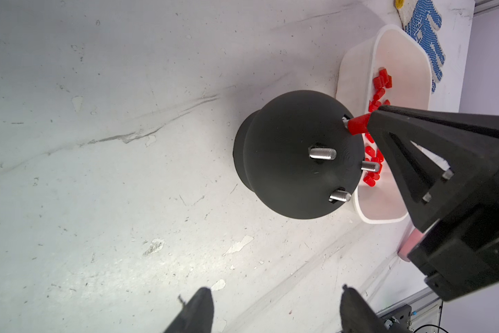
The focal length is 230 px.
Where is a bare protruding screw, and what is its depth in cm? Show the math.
Location: (323, 153)
Edge pixels: (309, 152), (336, 154)
Apparent span = √((336 − 309)² + (154 − 152)²) = 27 px
True span ≈ 2.0 cm
Distance from the camera = focal length × true span / apparent span = 230 × 2.0 / 27 = 17.0 cm
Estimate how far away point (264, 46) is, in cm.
26.5
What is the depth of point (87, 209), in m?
0.188
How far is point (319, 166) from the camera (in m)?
0.178
